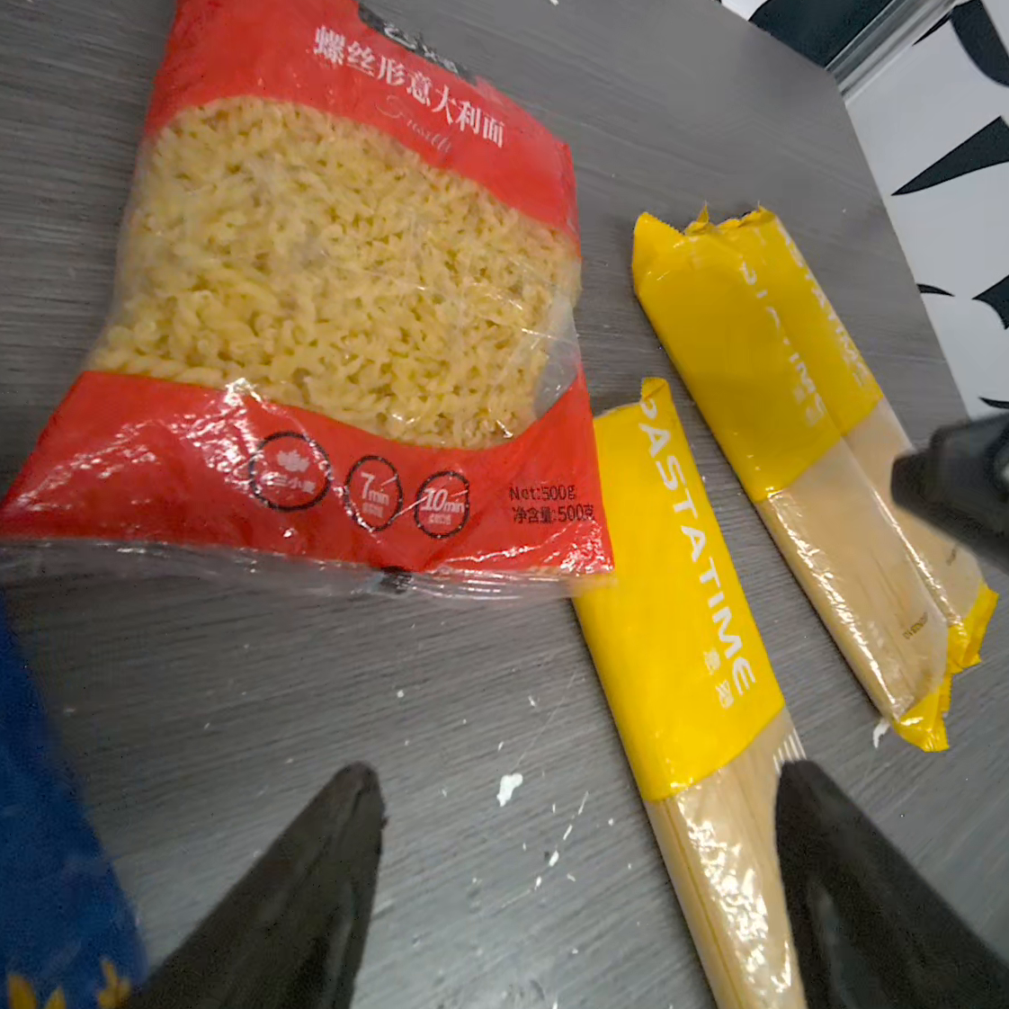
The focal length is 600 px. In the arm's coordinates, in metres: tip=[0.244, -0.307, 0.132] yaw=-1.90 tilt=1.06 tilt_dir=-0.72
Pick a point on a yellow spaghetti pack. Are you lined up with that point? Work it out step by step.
Yellow spaghetti pack: pixel (680, 593)
Spot straight below the gripper: (348, 792)
Gap right in the picture: about 0.117 m
Gap up in the picture: about 0.069 m
Picture right, in the arm's axes = (cos(yaw), sin(yaw)) = (cos(-1.90), sin(-1.90)) = (-0.323, -0.946)
Picture up, in the arm's axes = (-sin(yaw), cos(yaw)) = (0.946, -0.323)
Move = gap right * picture right + gap up * picture up = 0.117 * (-0.323, -0.946) + 0.069 * (0.946, -0.323) = (0.027, -0.133) m
Goal = tip + move = (0.244, -0.307) + (0.027, -0.133) = (0.271, -0.440) m
Distance to move = sqrt(0.027^2 + (-0.133)^2) = 0.136 m
Lined up (within 0.02 m)? 0.136 >= 0.02, so no
